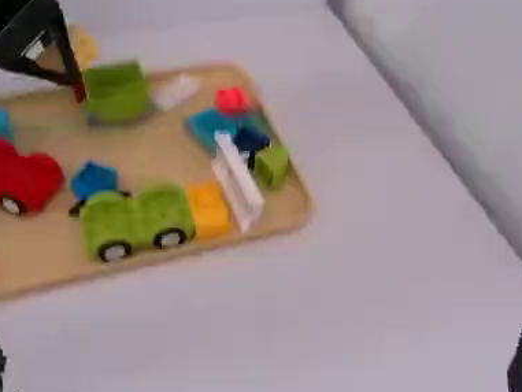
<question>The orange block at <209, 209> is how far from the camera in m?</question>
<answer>0.495 m</answer>
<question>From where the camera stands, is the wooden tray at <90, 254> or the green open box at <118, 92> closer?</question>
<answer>The wooden tray</answer>
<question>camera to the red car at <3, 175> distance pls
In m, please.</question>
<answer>0.492 m</answer>
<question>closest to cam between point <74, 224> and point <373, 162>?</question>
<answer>Point <74, 224></answer>
